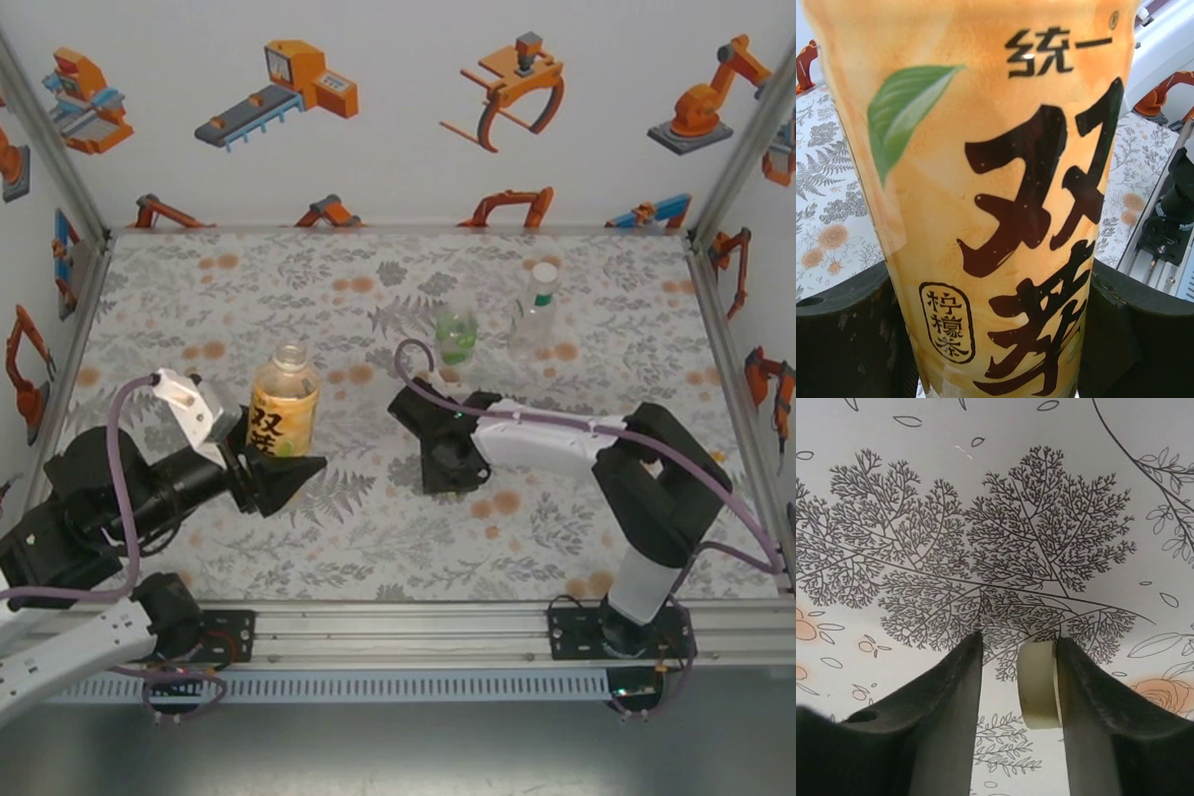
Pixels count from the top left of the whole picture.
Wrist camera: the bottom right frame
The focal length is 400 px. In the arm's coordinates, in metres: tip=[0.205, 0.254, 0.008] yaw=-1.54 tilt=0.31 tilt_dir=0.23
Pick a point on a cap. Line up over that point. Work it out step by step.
Cap: at (1040, 687)
Spot straight below the gripper: (1018, 643)
Offset right in the image ≈ 0.009 m
Offset up in the image ≈ -0.004 m
Image right, in the arm's axes = (cos(yaw), sin(yaw)) = (cos(-1.54), sin(-1.54)) = (0.031, -1.000)
Image up, in the arm's axes = (-sin(yaw), cos(yaw)) = (1.000, 0.031)
Move = offset right × image right + offset up × image up = 0.009 × (0.031, -1.000) + (-0.004) × (1.000, 0.031) = (-0.004, -0.009) m
Target = tip + move = (0.205, 0.254) + (-0.004, -0.009) = (0.201, 0.245) m
Length of the move = √((-0.004)² + (-0.009)²) = 0.010 m
Lined up already (within 0.02 m)? 0.010 < 0.02, so yes
